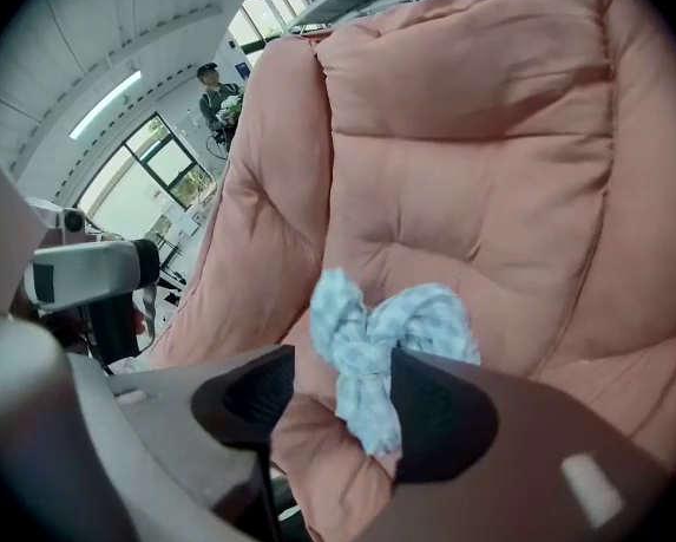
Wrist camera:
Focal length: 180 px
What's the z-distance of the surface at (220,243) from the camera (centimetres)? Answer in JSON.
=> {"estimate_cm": 27.0}
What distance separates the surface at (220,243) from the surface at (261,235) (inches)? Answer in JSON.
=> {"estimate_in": 3.0}
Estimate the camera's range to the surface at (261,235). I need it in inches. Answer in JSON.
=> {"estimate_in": 10.9}
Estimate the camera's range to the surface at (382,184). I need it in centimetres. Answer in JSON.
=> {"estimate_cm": 21.9}
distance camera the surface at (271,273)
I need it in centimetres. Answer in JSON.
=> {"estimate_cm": 29.1}
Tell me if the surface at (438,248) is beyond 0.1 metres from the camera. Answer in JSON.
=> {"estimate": true}
